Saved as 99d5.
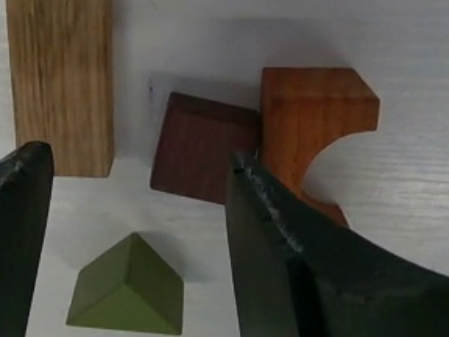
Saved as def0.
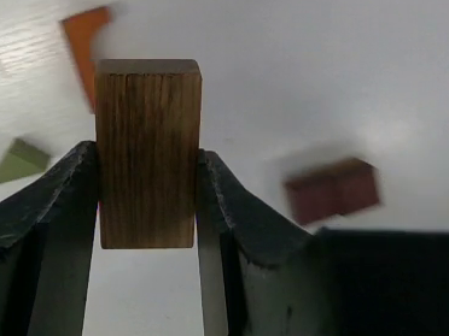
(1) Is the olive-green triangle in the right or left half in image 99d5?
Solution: left
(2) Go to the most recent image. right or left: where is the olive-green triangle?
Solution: left
